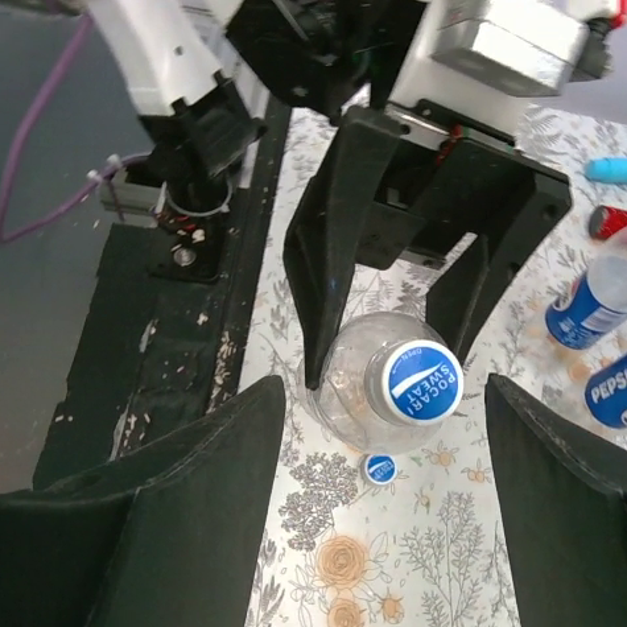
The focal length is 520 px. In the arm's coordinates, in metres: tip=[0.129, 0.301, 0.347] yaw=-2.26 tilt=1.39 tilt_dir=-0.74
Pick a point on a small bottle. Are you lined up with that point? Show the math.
Small bottle: pixel (391, 386)
Where the gripper would land if lowered vertically: (300, 532)
Gap right in the picture ≈ 0.006 m
Gap up in the picture ≈ 0.007 m
Picture right, in the arm's axes = (cos(yaw), sin(yaw)) = (cos(-2.26), sin(-2.26)) = (-0.636, -0.772)
Picture up, in the arm's axes = (-sin(yaw), cos(yaw)) = (0.772, -0.636)
Move = gap right · picture right + gap up · picture up = 0.006 · (-0.636, -0.772) + 0.007 · (0.772, -0.636) = (0.002, -0.009) m
Target = tip + move = (0.129, 0.301) + (0.002, -0.009) = (0.131, 0.292) m
Distance to move = √(0.002² + (-0.009)²) = 0.009 m
Lined up (within 0.02 m)? 0.009 < 0.02, so yes
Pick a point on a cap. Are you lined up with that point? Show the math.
Cap: pixel (420, 374)
Where the gripper would land if lowered vertically: (300, 532)
Gap right in the picture ≈ 0.015 m
Gap up in the picture ≈ 0.012 m
Picture right, in the arm's axes = (cos(yaw), sin(yaw)) = (cos(-2.26), sin(-2.26)) = (-0.636, -0.772)
Picture up, in the arm's axes = (-sin(yaw), cos(yaw)) = (0.772, -0.636)
Move = gap right · picture right + gap up · picture up = 0.015 · (-0.636, -0.772) + 0.012 · (0.772, -0.636) = (0.000, -0.019) m
Target = tip + move = (0.129, 0.301) + (0.000, -0.019) = (0.129, 0.282) m
Distance to move = √(0.000² + (-0.019)²) = 0.019 m
Lined up (within 0.02 m)? 0.019 < 0.02, so yes
